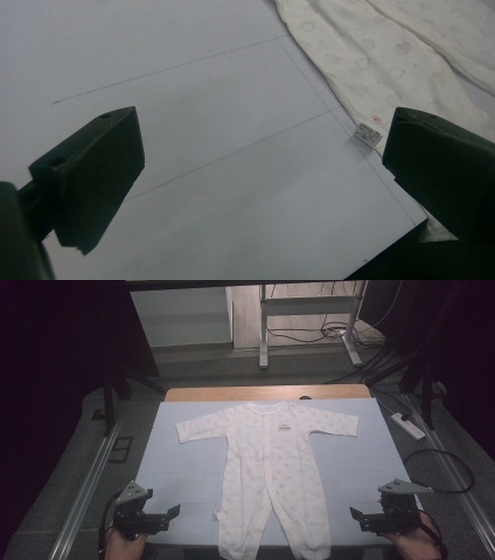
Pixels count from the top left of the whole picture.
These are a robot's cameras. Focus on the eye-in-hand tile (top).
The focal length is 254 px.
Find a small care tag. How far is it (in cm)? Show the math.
Position in the image: (367, 137)
Edge pixels: (357, 127), (377, 142)
Size in the image = sqrt((377 - 357)^2 + (142 - 127)^2) = 25 px
Actual size: about 1.9 cm
Depth = focal length * actual size / size in the image = 254 * 1.9 / 25 = 19.3 cm
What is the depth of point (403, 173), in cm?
8.2
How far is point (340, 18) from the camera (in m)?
0.271
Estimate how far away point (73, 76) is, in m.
0.198
